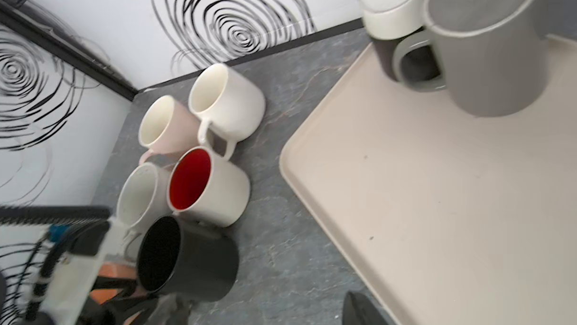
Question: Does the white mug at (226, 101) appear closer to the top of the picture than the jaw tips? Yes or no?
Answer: Yes

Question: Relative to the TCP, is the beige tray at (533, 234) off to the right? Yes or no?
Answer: Yes

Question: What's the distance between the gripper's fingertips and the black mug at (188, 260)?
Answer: 27.9 cm

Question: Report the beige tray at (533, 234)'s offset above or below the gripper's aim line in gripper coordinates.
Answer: Down by 9.3 cm

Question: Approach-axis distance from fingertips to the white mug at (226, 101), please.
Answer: 34.9 cm

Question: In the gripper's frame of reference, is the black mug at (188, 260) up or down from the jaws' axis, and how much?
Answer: Down by 19.0 cm

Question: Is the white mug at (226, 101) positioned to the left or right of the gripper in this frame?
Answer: Left

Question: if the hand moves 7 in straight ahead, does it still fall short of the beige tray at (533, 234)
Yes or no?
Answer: No

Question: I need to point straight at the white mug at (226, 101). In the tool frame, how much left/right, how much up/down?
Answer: Left by 4.9 cm and down by 8.3 cm

